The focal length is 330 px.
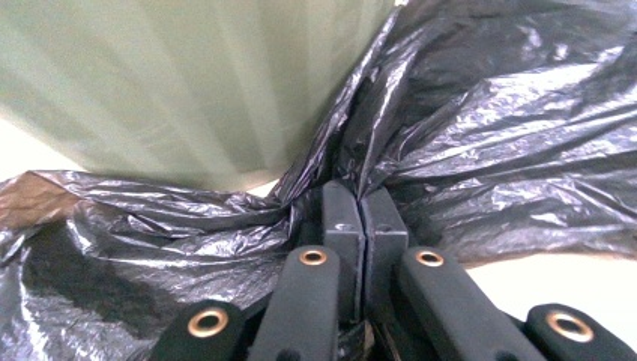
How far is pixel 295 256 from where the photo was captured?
71mm

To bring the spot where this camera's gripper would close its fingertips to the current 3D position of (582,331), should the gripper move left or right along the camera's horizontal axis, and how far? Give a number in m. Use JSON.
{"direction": "right", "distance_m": 0.034}

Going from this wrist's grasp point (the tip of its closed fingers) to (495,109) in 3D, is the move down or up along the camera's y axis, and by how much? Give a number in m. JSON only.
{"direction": "up", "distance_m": 0.033}

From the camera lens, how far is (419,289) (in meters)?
0.062

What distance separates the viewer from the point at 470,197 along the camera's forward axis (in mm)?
104

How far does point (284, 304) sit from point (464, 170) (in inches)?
3.12

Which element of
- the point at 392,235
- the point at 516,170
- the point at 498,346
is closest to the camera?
the point at 498,346

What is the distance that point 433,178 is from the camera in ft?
0.353

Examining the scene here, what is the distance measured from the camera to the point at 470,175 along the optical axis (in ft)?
0.356

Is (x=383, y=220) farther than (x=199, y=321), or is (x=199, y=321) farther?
(x=383, y=220)

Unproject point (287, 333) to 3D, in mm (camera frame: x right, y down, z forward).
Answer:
(-5, 24, 52)

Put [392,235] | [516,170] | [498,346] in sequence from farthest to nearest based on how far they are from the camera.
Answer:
[516,170] → [392,235] → [498,346]

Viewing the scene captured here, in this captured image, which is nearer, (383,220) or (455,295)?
(455,295)

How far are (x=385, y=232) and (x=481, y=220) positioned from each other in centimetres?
4.0

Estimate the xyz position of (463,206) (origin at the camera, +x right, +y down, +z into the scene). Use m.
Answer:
(0.045, 0.008, 0.102)

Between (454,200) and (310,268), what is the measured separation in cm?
5.9

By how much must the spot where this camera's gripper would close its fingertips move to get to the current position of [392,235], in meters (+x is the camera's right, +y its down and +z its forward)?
(0.009, 0.006, -0.037)

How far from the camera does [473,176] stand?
10.8 cm

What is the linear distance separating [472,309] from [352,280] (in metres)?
0.030

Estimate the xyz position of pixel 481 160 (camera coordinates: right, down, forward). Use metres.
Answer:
(0.056, -0.007, 0.111)

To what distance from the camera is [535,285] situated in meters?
0.091

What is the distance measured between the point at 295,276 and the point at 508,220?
71mm

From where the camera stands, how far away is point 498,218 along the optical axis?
0.323 ft

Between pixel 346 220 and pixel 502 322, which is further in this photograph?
pixel 346 220

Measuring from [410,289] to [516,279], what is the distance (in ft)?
0.153

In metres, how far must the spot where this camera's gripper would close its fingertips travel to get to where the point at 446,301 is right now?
0.058

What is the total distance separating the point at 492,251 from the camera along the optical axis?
9.4 cm
